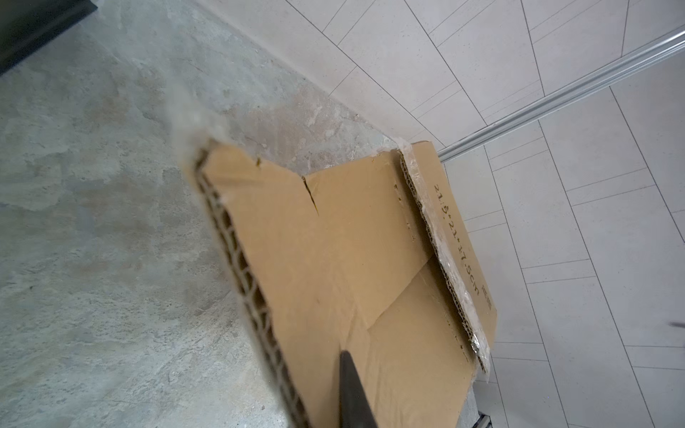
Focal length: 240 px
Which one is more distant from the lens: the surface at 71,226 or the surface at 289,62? the surface at 289,62
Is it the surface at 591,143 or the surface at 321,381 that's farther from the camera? the surface at 591,143
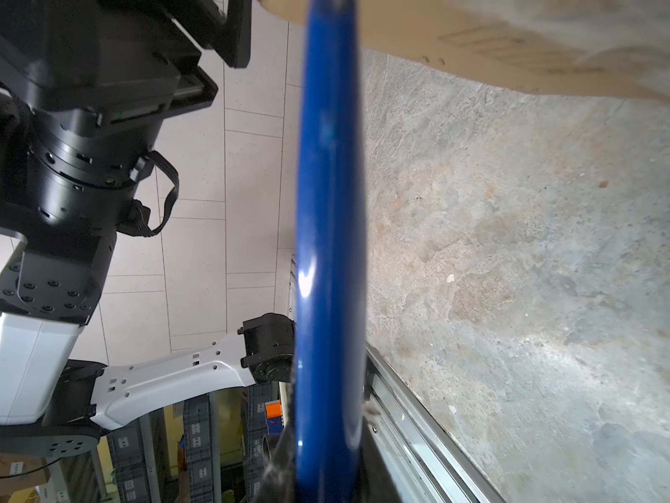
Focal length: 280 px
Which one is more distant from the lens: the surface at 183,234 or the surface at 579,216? the surface at 183,234
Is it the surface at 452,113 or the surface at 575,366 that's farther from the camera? the surface at 452,113
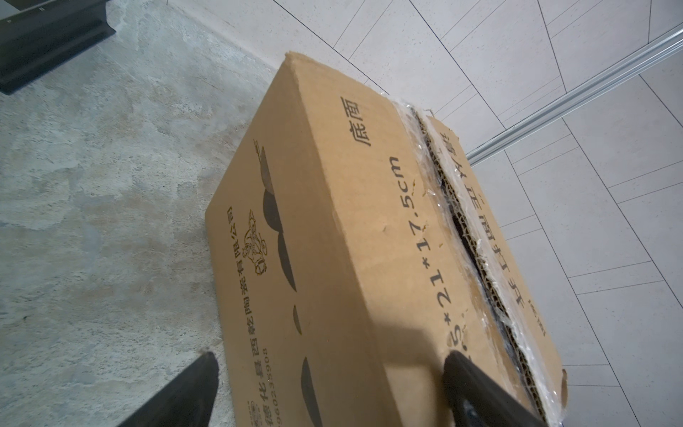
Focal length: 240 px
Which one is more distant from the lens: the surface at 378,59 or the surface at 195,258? the surface at 378,59
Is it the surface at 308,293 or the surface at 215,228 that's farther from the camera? the surface at 215,228
